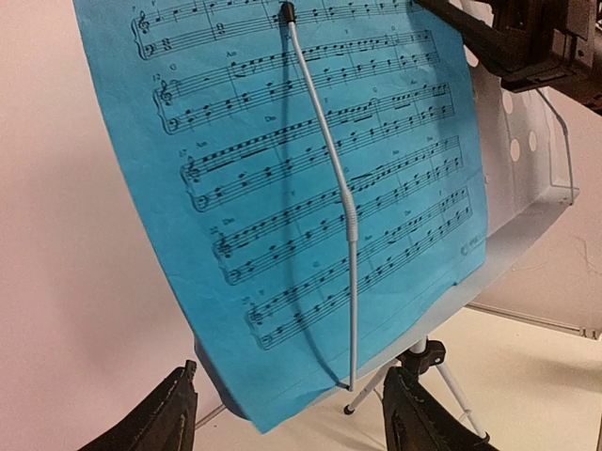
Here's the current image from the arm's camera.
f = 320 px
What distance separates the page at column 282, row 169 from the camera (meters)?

Approximately 0.125 meters.

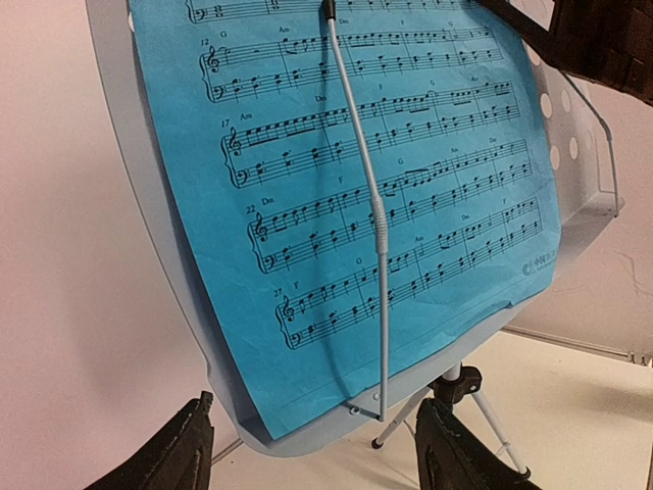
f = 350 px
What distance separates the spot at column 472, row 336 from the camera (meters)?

Approximately 0.171 meters.

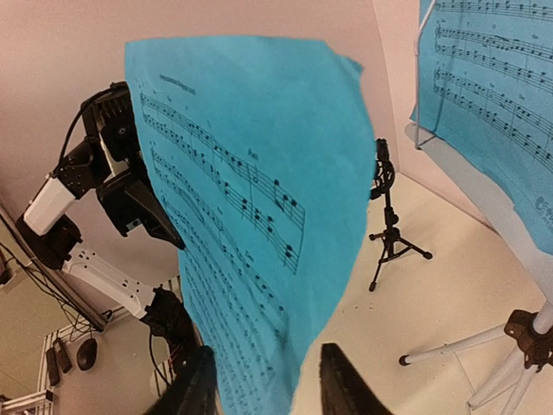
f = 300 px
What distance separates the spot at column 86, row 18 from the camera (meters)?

Approximately 0.430 meters.

